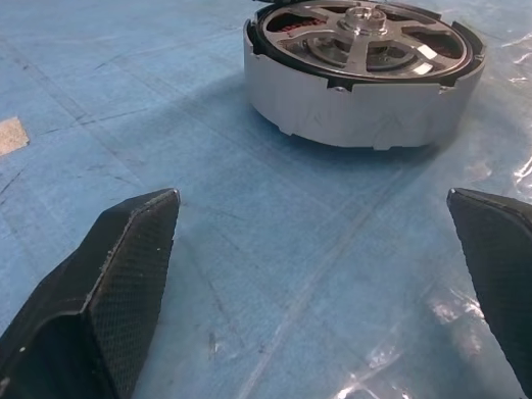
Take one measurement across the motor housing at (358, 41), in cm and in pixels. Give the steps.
Actual span ~ 8.8 cm
Endpoints: (243, 41), (481, 41)
Span in pixels = 481 - 243 = 238 px
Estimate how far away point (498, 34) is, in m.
0.246
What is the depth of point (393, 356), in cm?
9.2
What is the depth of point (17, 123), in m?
0.162
